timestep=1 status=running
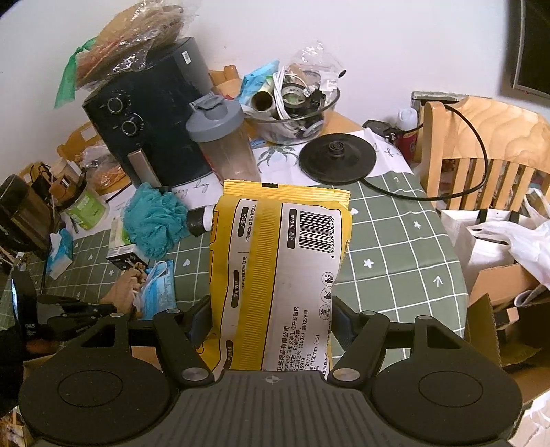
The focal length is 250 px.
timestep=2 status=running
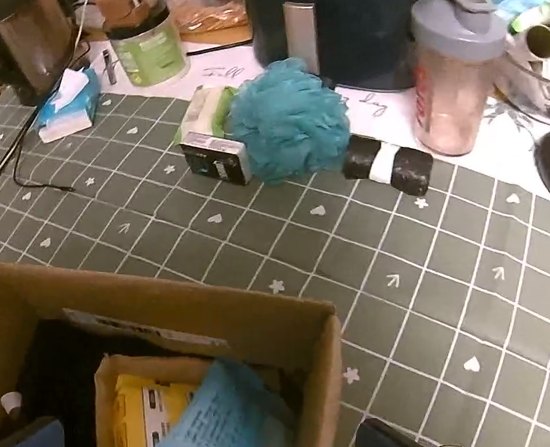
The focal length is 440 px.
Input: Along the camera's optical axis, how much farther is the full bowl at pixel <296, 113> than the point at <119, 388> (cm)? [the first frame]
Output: 40 centimeters
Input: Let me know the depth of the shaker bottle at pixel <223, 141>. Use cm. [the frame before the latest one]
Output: 36 centimeters
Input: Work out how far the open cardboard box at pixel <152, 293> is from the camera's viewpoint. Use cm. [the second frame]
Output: 25 centimeters
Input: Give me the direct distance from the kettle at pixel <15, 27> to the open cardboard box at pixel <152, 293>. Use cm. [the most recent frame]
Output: 60 centimeters
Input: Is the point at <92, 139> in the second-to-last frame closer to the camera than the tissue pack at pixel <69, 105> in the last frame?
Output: nope
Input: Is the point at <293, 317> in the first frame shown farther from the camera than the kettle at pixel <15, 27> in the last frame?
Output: nope
